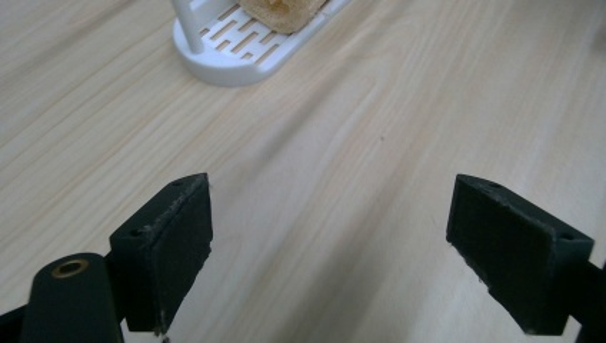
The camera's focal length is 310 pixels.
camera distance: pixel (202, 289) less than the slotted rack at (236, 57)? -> yes
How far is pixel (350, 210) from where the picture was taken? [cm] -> 14.5 centimetres
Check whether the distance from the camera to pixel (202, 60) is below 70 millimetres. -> no
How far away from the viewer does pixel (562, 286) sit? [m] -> 0.063 metres
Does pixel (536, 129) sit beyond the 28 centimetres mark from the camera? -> no
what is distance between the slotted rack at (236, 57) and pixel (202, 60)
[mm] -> 18 millimetres
